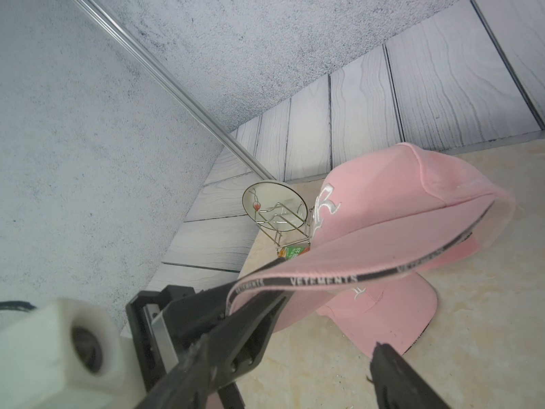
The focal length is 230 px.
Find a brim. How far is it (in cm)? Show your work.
Location: (393, 322)
Opposite edges: (346, 336), (437, 302)
Apparent size = √((437 - 346)² + (336 - 302)²) = 97 px
Physical size ≈ 16.5 cm
Depth = focal length · physical size / apparent size = 230 · 16.5 / 97 = 39.1 cm
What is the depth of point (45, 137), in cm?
50.7
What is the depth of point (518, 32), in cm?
32.2
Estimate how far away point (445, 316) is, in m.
0.351
